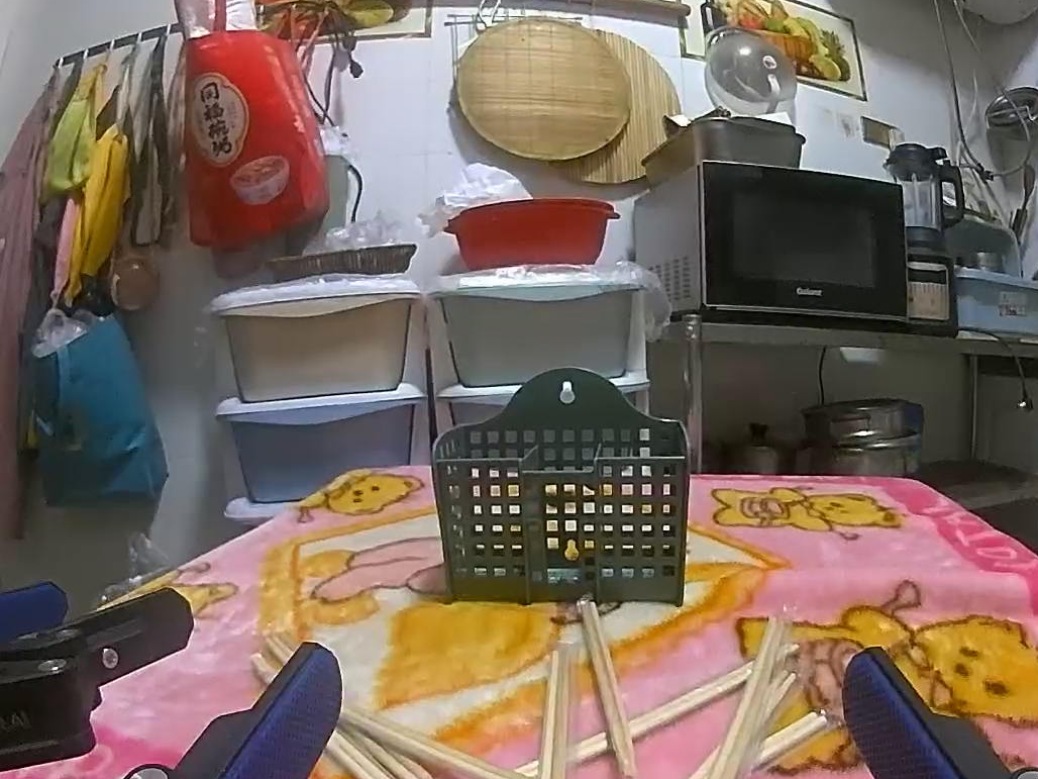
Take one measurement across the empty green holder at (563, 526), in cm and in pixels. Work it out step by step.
Physical size ~ 17.3 cm
Edge pixels: (436, 484), (687, 487)
Apparent size = sqrt((687 - 436)**2 + (487 - 484)**2) = 251 px
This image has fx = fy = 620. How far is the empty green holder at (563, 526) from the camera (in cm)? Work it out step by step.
Distance from the camera = focal length * physical size / apparent size = 620 * 17.3 / 251 = 42.7 cm
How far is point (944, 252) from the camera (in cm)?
113.8
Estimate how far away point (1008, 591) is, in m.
0.371
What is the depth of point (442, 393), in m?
0.937
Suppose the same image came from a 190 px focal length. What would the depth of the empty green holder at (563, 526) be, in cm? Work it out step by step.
Distance from the camera = focal length * physical size / apparent size = 190 * 17.3 / 251 = 13.1 cm
